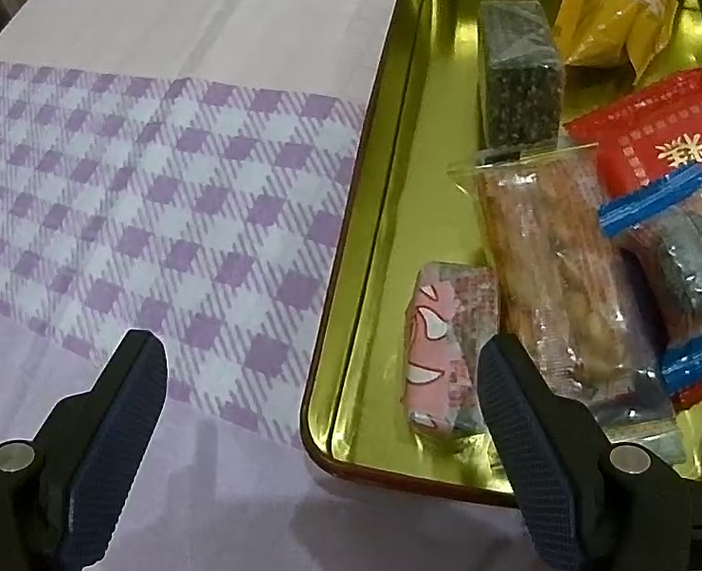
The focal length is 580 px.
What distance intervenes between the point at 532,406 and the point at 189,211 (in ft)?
0.63

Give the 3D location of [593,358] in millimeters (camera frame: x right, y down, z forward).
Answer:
(72, 23, 163)

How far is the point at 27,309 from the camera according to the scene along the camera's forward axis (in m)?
0.24

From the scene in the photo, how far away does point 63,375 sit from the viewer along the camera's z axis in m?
0.23

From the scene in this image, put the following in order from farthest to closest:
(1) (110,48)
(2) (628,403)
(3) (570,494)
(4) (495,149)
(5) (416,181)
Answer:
1. (1) (110,48)
2. (5) (416,181)
3. (4) (495,149)
4. (2) (628,403)
5. (3) (570,494)

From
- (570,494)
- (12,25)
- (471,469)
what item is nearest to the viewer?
(570,494)

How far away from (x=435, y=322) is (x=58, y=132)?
234 mm

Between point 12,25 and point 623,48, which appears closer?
point 623,48

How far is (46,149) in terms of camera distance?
0.28m

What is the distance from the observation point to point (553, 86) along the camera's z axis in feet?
0.62

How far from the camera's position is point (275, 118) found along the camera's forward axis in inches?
10.20

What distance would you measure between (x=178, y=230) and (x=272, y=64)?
98 millimetres

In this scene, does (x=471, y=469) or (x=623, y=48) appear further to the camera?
(x=623, y=48)

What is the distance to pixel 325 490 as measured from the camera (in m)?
0.19

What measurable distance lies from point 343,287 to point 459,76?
0.432 feet

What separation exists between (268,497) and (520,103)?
0.539ft

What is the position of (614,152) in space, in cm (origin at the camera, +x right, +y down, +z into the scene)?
(9.7, -4.5, 19.4)

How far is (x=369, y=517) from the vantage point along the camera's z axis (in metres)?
0.19

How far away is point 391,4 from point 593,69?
4.38 inches

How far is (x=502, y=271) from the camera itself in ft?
0.58

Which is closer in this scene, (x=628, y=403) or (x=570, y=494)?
(x=570, y=494)

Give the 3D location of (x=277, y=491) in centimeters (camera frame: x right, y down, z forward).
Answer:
(-2.5, 7.3, 19.5)

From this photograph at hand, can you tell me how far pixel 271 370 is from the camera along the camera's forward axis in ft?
0.70
